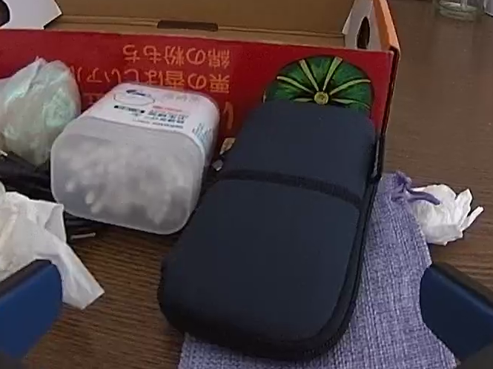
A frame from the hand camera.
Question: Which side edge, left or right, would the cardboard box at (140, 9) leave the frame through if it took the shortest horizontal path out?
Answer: left

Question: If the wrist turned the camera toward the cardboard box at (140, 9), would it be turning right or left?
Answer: left

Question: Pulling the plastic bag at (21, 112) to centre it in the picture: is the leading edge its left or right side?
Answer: right

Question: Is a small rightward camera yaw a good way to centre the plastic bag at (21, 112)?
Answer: no

